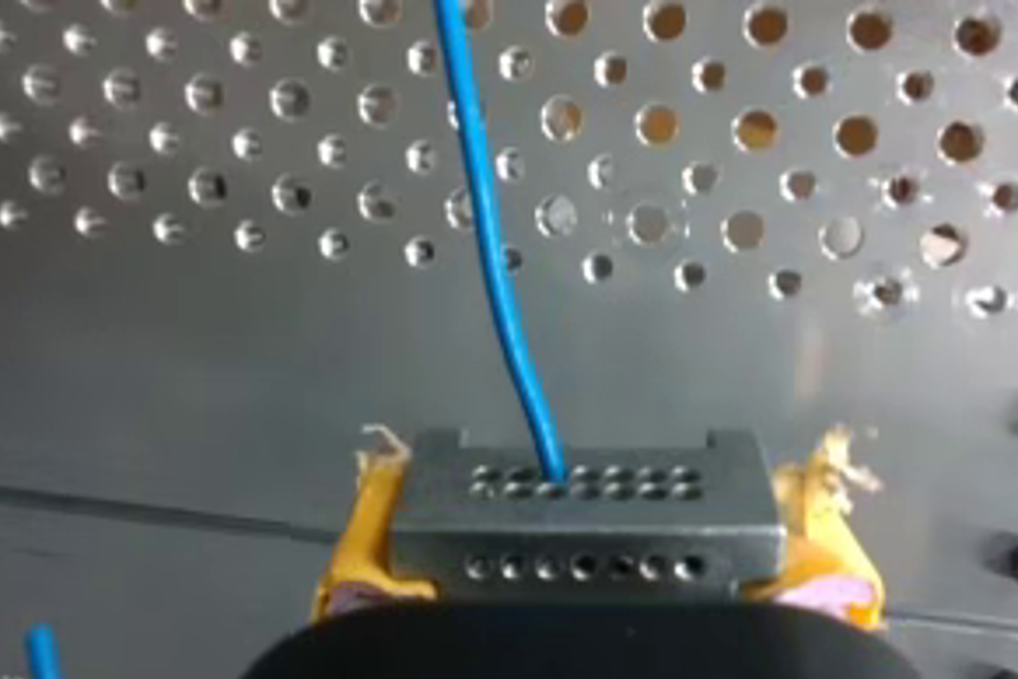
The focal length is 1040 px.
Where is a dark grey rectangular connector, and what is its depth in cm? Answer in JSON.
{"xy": [659, 526], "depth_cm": 11.4}
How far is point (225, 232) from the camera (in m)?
0.238
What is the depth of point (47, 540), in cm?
26.7
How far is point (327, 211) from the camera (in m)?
0.233
